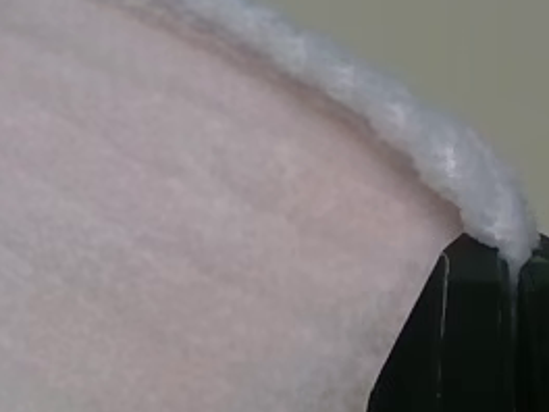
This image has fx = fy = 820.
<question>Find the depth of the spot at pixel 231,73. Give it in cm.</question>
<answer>approximately 16.5 cm</answer>
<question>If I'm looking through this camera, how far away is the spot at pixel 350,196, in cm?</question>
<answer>approximately 15.5 cm</answer>
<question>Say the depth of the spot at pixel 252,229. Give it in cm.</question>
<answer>approximately 15.7 cm</answer>
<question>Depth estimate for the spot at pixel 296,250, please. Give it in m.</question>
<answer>approximately 0.155 m</answer>
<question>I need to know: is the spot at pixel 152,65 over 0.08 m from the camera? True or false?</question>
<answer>true</answer>
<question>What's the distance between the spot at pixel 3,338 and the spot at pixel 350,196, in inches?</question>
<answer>approximately 2.6 in</answer>
